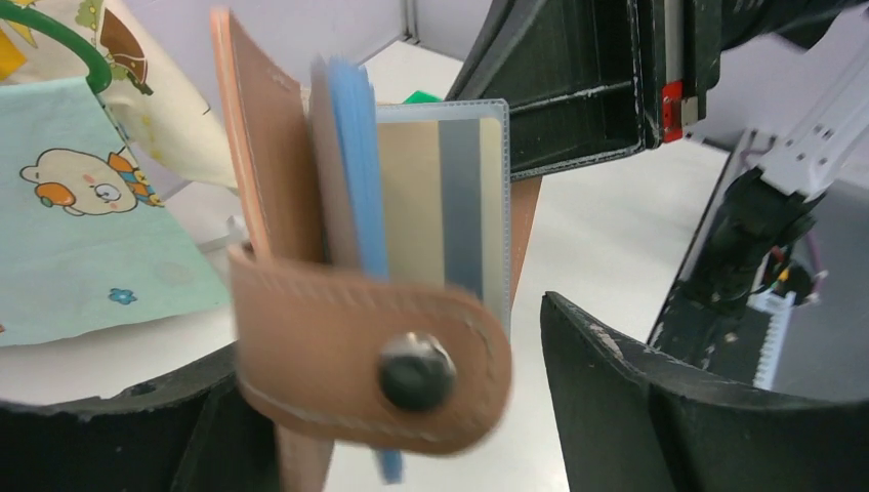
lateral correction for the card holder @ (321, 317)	left
